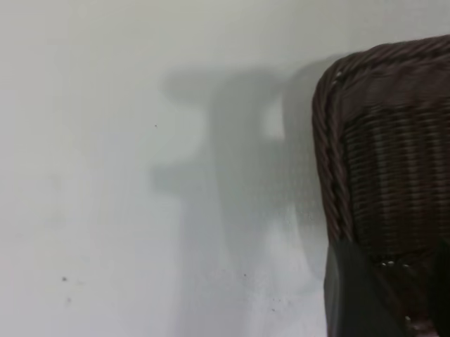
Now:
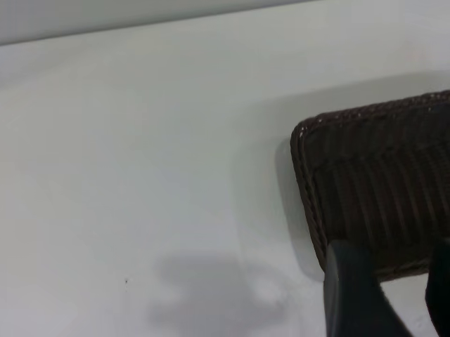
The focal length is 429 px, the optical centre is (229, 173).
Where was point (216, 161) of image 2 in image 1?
[190, 96]
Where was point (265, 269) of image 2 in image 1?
[258, 261]
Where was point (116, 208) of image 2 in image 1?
[38, 168]
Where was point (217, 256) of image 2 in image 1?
[190, 241]
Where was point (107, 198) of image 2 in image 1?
[22, 152]
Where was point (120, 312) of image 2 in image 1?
[56, 313]
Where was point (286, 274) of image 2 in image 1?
[287, 269]
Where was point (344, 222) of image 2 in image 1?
[381, 206]
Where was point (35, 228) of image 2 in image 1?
out of view
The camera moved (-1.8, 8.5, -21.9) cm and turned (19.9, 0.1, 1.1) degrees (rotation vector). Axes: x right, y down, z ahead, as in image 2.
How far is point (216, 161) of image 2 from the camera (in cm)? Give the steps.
Same point in image 1: (190, 96)
Lens distortion: small
With the camera's turn undone = (190, 96) rotated by (-19.9, -0.1, -1.1) degrees = (189, 247)
Shift in y = 247 - 161 = 86 px
Pixels from centre = 247 - 173 = 74 px
Depth = (focal length × move down - pixels from centre × move ahead) / shift = (429 × 8.5 - 74 × (-21.9)) / 86 = (3646.5 - (-1620.6)) / 86 = 5267.1 / 86 = 61.2 cm
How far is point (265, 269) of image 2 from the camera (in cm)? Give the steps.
Same point in image 1: (258, 261)
Lens distortion: small
With the camera's turn undone = (258, 261) rotated by (-19.9, -0.1, -1.1) degrees = (265, 435)
Shift in y = 435 - 269 = 166 px
Pixels from centre = 435 - 173 = 262 px
Depth = (focal length × move down - pixels from centre × move ahead) / shift = (429 × 8.5 - 262 × (-21.9)) / 166 = (3646.5 - (-5737.8)) / 166 = 9384.3 / 166 = 56.5 cm
